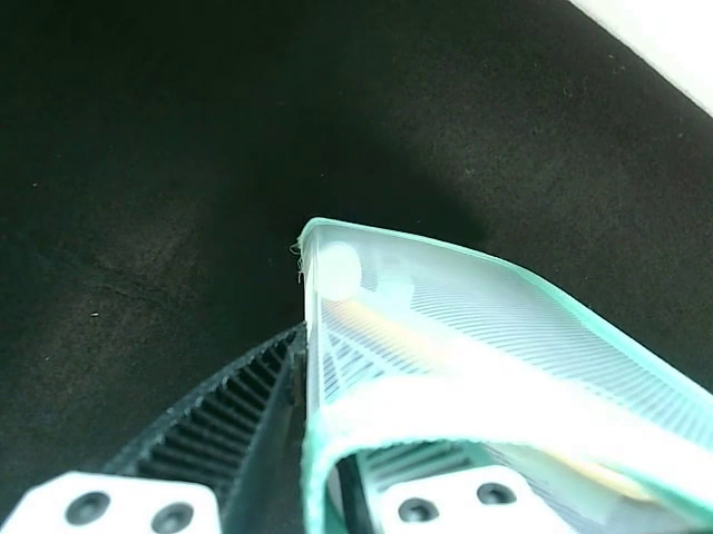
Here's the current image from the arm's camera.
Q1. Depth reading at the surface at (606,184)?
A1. 0.215 meters.

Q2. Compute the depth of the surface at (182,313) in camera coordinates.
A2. 0.201 meters.

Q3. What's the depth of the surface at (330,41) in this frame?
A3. 0.195 meters.

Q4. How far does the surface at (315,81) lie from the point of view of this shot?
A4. 0.196 meters.

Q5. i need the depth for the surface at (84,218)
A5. 0.192 meters.

